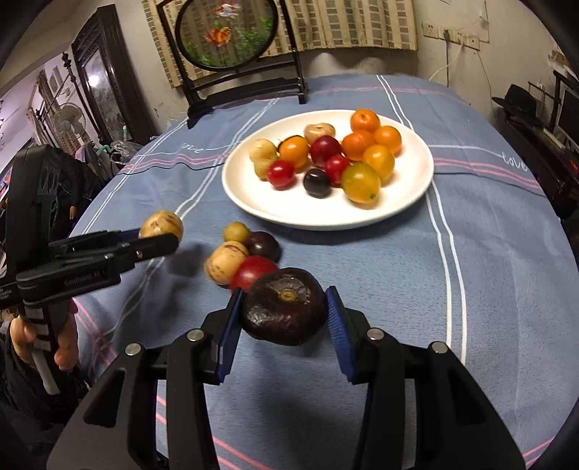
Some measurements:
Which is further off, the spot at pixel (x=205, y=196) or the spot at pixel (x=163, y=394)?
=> the spot at pixel (x=205, y=196)
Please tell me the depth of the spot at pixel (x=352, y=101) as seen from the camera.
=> approximately 40.1 centimetres
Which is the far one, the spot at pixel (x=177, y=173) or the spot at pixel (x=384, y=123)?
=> the spot at pixel (x=177, y=173)
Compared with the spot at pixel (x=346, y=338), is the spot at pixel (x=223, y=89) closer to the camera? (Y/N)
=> N
